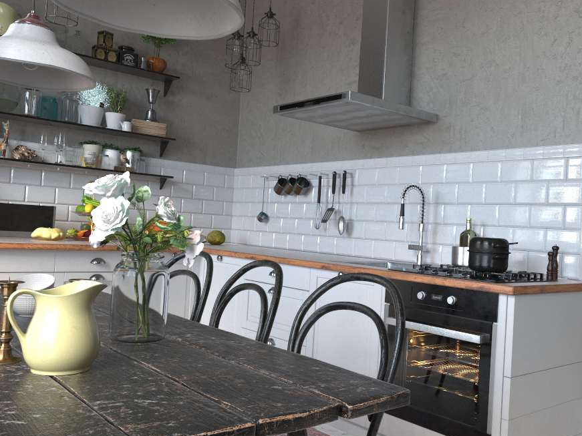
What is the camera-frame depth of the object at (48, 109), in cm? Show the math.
Edges: (48, 96), (48, 118)
Physical size parallel to the image plane ≈ 16.0 cm
Apparent size = 118 - 96 = 22 px
Focal length ≈ 590 px
Distance = focal length * physical size / apparent size = 590 * 16.0 / 22 = 429.1 cm
